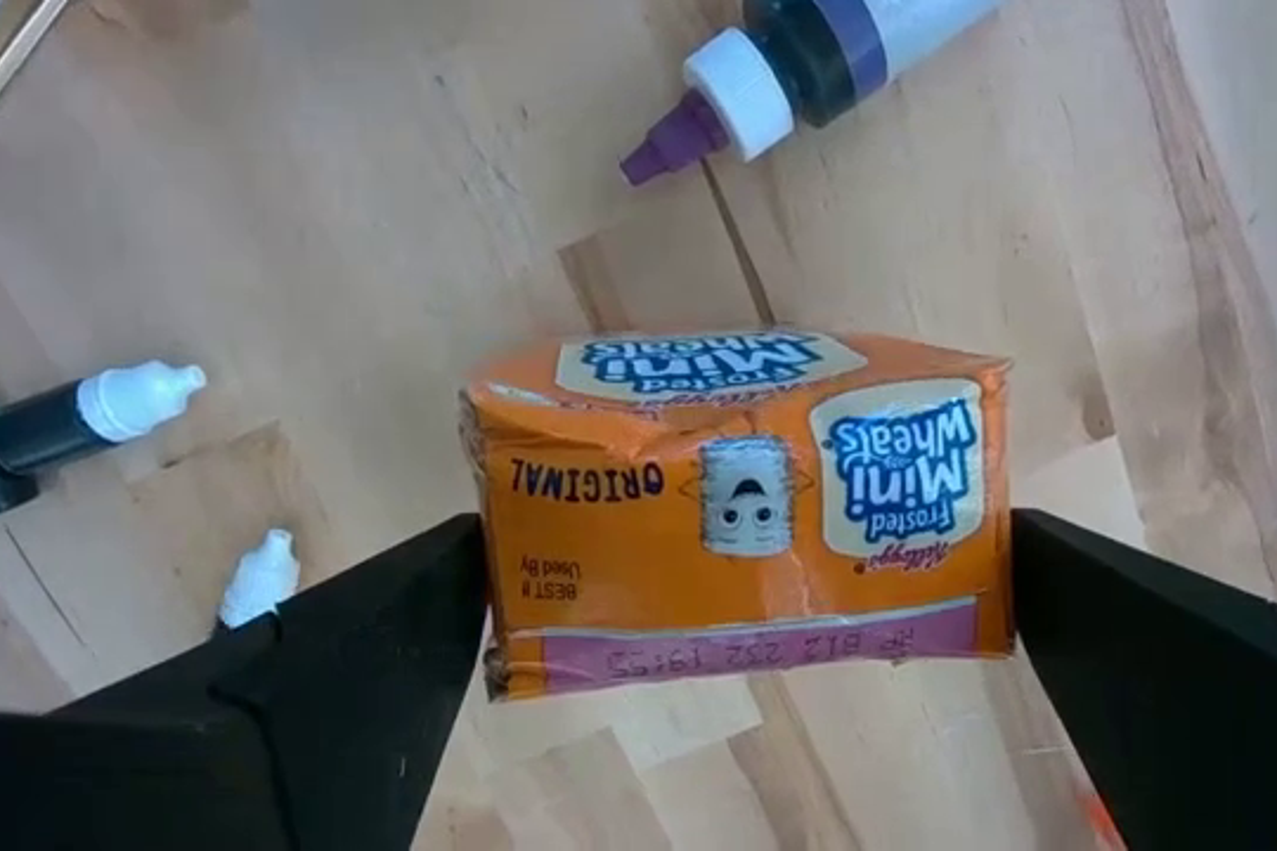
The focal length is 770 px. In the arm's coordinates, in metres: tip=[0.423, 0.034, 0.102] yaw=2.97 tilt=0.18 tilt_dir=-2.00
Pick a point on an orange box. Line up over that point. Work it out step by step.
Orange box: at (741, 481)
Spot straight below the gripper: (769, 555)
Gap right in the picture ~ -0.006 m
Gap up in the picture ~ 0.015 m
Picture right, in the arm's axes = (cos(yaw), sin(yaw)) = (cos(2.97), sin(2.97)) = (-0.985, 0.171)
Picture up, in the arm's axes = (-sin(yaw), cos(yaw)) = (-0.171, -0.985)
Move = gap right * picture right + gap up * picture up = -0.006 * (-0.985, 0.171) + 0.015 * (-0.171, -0.985) = (0.003, -0.016) m
Goal = tip + move = (0.423, 0.034) + (0.003, -0.016) = (0.426, 0.018) m
Length of the move = sqrt(0.003**2 + (-0.016)**2) = 0.016 m
Already lined up (within 0.02 m)? 0.016 < 0.02, so yes
